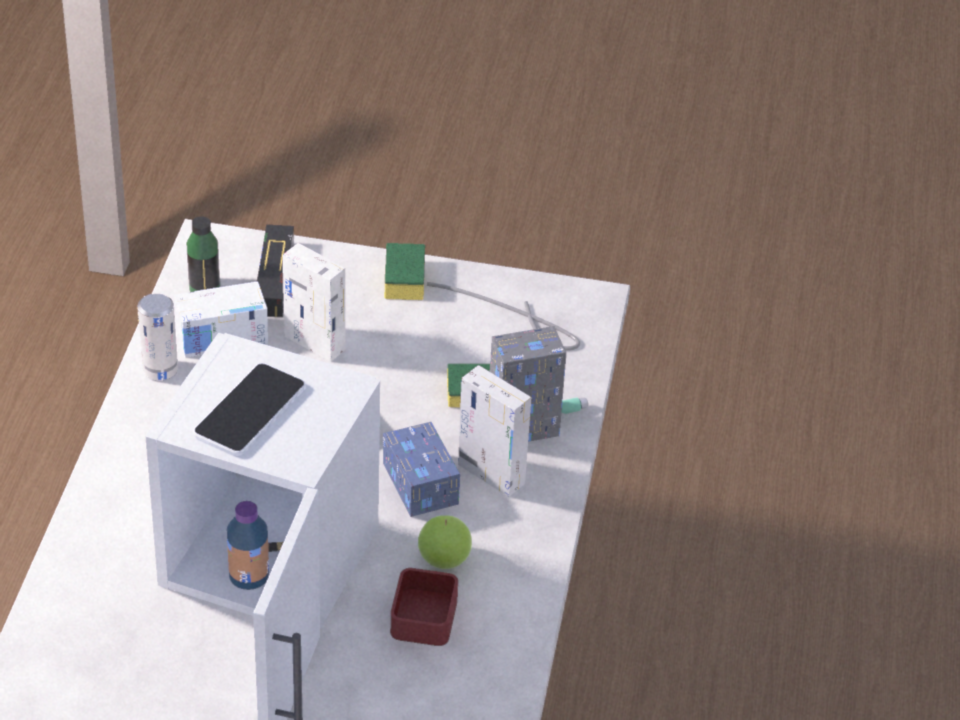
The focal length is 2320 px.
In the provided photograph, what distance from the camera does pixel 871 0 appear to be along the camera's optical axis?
5.59 metres

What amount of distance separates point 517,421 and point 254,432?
42.2 cm

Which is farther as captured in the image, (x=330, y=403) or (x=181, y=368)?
(x=181, y=368)

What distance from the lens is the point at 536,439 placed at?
340.8 cm

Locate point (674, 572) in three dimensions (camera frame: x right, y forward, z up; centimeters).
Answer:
(35.1, 418.8, -38.4)

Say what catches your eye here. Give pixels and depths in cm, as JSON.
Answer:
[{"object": "plug", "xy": [574, 405], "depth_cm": 344.3}]

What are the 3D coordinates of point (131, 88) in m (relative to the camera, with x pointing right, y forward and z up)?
(-0.783, 5.209, 0.610)

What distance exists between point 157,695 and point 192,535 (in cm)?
26.2

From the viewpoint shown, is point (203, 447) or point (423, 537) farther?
point (423, 537)

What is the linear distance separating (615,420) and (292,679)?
159.3cm

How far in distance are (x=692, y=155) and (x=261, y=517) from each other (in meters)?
2.12

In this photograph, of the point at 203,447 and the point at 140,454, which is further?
the point at 140,454

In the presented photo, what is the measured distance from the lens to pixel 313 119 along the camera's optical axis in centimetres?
515.0

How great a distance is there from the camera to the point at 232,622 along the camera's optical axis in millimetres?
3128

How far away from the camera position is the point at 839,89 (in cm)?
531.1

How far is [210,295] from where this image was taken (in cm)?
350.9

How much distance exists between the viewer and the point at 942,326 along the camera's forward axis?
4.71 metres

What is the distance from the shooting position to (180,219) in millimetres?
4874
